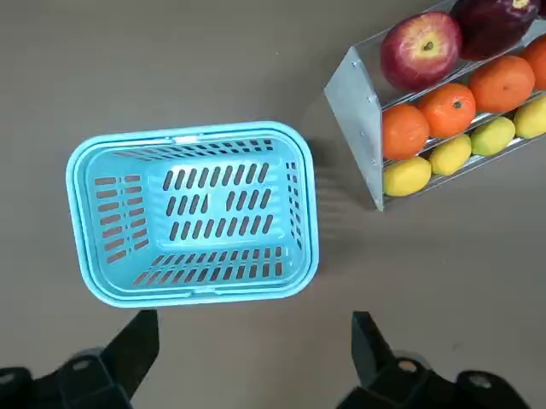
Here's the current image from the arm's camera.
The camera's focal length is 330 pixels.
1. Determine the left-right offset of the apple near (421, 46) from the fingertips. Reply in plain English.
15.2 cm right or so.
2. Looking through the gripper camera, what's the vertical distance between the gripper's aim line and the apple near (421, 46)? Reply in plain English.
Target offset 19.0 cm up.
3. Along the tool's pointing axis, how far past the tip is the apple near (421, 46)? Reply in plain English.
Something like 19.9 cm.
